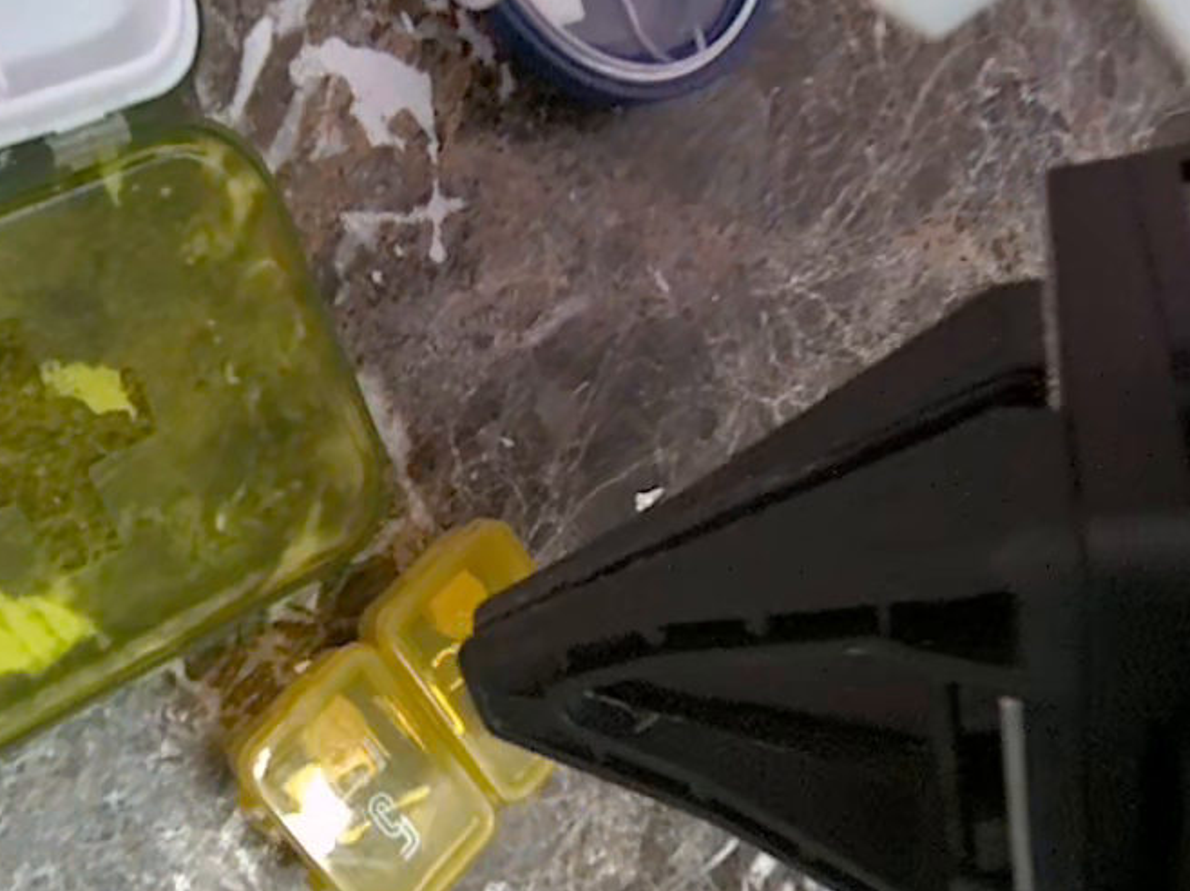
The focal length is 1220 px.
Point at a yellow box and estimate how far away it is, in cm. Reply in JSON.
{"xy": [350, 770], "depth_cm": 19.1}
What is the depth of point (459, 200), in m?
0.222
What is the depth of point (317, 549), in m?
0.211
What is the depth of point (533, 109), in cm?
22.9
